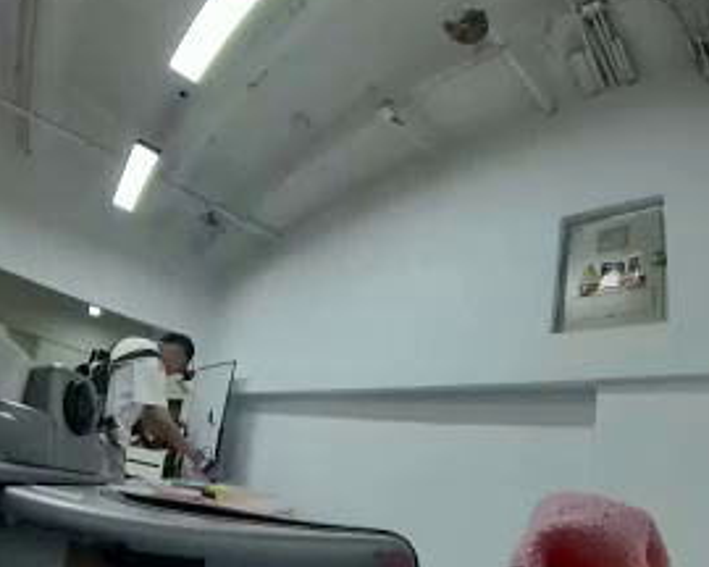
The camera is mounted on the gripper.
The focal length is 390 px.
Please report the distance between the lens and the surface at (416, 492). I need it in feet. The surface at (416, 492) sits about 6 feet away.
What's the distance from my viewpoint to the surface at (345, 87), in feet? The camera is 9 feet from the surface at (345, 87).
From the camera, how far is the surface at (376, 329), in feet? 8 feet, roughly.
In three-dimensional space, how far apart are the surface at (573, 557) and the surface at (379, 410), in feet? Around 8 feet, point to point.
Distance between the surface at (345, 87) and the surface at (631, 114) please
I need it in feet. Roughly 6 feet.
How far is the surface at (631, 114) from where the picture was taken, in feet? 5 feet.
